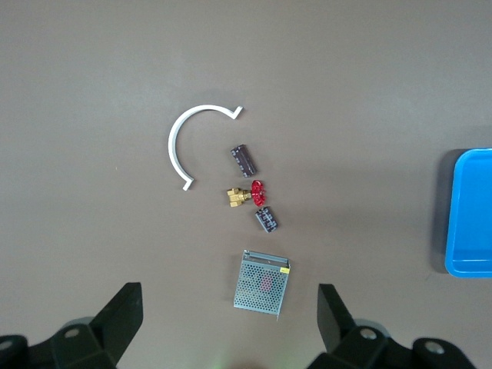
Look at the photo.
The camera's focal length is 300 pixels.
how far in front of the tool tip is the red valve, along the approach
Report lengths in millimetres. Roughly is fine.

419 millimetres

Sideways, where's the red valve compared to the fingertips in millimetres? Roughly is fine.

right: 26 millimetres

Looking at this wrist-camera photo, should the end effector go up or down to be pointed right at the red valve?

up

